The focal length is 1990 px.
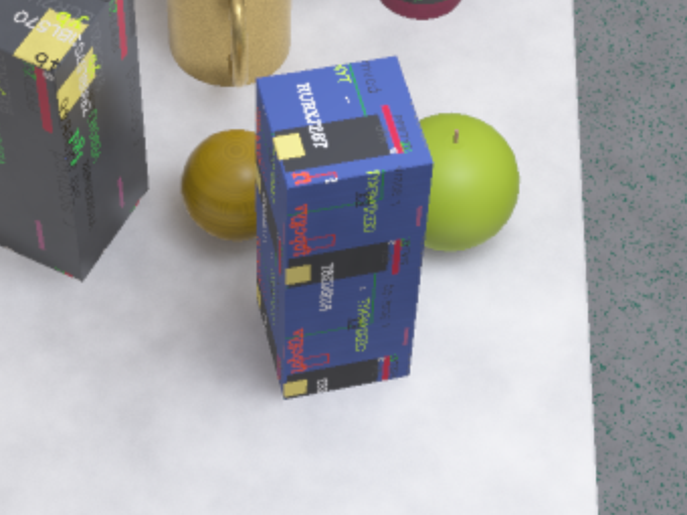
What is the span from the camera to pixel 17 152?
1.108 metres

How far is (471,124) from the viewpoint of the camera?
3.846 feet

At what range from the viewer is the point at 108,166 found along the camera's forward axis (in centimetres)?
115.1

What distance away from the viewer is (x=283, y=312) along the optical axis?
107.3 centimetres

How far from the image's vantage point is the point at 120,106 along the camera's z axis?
1.132 meters
